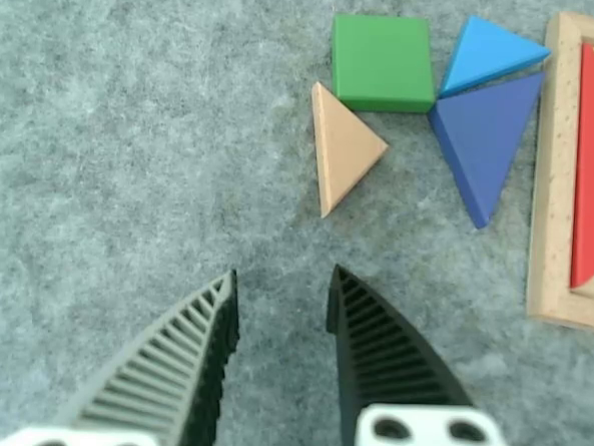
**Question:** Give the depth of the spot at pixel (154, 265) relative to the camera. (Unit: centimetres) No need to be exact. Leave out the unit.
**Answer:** 15

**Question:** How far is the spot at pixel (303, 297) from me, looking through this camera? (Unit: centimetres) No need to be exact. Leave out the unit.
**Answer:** 15

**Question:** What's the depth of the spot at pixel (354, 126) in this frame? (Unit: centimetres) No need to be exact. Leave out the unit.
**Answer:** 16

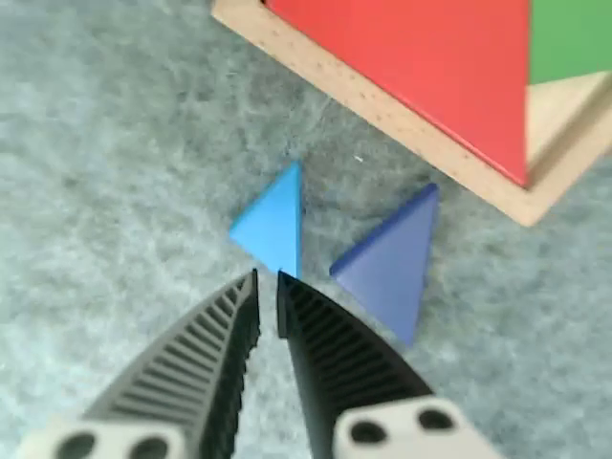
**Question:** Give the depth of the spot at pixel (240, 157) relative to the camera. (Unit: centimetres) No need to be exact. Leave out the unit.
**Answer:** 14

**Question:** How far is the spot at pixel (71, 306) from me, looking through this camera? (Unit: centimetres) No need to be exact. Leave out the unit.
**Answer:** 17

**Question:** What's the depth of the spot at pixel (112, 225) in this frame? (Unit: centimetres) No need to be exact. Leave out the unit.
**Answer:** 15

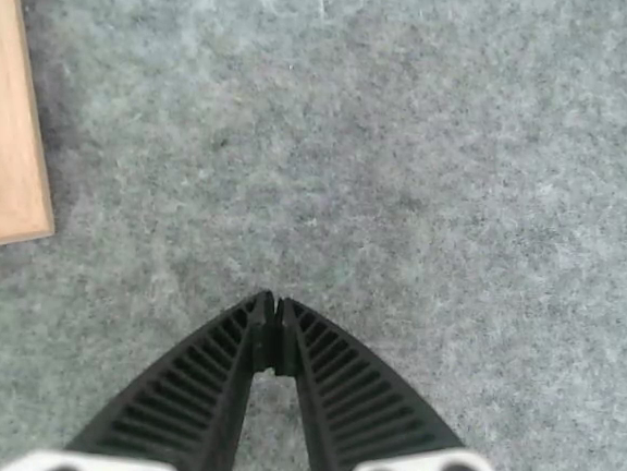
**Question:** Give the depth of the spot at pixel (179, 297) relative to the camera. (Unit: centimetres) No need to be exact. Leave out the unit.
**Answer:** 14

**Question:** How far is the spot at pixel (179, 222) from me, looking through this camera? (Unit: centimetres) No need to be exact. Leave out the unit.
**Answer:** 14

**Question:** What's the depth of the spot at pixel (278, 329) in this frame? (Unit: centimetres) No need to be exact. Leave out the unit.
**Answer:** 12

